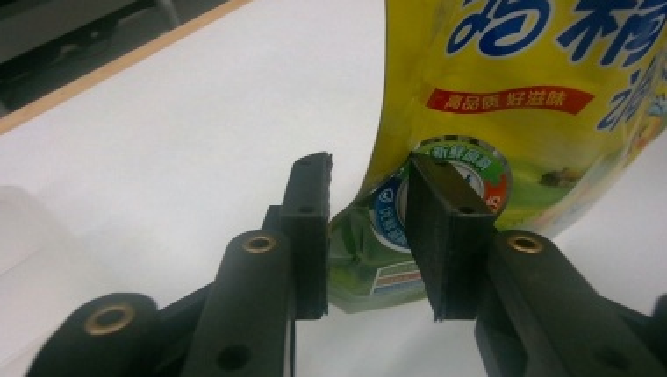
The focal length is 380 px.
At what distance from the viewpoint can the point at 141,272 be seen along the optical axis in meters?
0.24

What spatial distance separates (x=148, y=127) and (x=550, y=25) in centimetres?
32.1

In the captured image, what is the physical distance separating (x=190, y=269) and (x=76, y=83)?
0.31 meters

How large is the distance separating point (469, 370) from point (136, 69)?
415mm

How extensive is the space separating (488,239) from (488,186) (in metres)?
0.06

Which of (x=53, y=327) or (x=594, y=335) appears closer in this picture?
(x=594, y=335)

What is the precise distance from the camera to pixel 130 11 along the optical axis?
1.78 meters

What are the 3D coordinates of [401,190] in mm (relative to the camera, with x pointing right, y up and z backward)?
(21, -1, -116)

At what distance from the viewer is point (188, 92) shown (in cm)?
36.9

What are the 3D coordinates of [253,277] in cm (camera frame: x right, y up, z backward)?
(-1.4, -1.5, -6.5)

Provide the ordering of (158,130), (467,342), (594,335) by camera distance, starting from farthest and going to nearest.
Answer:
(158,130) → (467,342) → (594,335)

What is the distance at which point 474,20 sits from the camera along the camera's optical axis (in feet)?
0.33

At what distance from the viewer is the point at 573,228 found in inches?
9.06

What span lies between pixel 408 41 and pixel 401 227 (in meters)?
0.06

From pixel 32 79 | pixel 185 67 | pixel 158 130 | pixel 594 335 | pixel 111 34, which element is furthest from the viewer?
pixel 111 34

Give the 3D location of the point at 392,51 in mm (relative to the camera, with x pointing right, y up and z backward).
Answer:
(14, 31, -87)

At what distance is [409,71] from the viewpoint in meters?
0.09

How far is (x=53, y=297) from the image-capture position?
0.754 feet

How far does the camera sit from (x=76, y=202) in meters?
0.28

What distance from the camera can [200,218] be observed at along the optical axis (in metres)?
0.26

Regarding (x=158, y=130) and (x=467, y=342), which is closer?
(x=467, y=342)

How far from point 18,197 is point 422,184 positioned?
32.5 cm

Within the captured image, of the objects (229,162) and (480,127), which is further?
(229,162)
